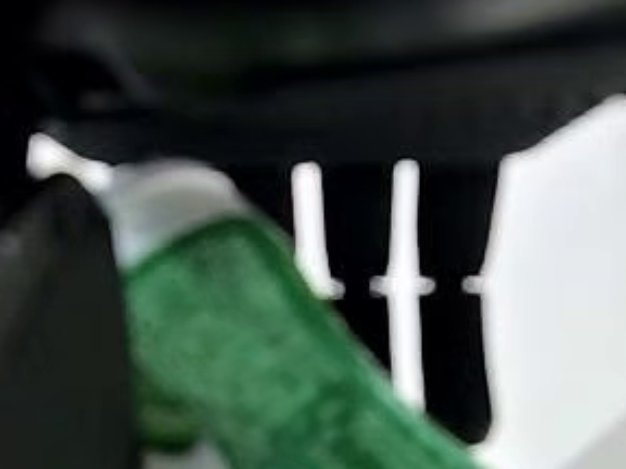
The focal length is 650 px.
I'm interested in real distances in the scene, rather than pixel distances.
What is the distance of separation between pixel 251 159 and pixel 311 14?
3.0 cm

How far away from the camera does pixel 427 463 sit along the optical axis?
0.08m

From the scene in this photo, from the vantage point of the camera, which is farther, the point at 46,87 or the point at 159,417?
the point at 159,417

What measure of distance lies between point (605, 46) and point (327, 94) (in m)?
0.02

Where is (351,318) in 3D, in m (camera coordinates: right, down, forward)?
(0.008, 0.018, 0.139)

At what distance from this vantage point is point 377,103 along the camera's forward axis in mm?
60

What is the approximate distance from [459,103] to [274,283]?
37 millimetres

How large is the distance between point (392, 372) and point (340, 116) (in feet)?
0.31

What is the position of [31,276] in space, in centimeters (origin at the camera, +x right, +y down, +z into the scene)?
(-2.3, 0.4, 5.4)

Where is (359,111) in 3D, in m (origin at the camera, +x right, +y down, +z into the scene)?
(0.004, -0.011, 0.062)

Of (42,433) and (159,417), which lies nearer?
(42,433)

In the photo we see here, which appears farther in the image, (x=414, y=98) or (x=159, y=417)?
(x=159, y=417)

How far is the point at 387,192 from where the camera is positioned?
0.12 m

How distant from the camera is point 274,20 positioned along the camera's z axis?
1.94 inches

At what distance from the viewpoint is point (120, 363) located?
0.07 m

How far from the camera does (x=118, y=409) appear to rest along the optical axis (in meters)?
0.07

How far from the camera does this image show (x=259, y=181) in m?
0.11

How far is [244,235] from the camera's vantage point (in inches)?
3.46

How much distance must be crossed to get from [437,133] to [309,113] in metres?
0.02

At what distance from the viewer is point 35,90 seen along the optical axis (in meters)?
0.05

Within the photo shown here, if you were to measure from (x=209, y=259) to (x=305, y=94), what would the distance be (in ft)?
0.12
